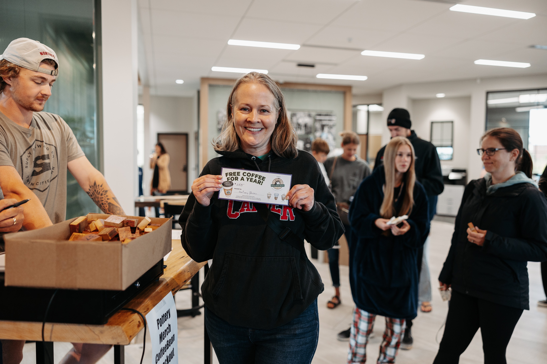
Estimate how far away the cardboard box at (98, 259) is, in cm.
83.3
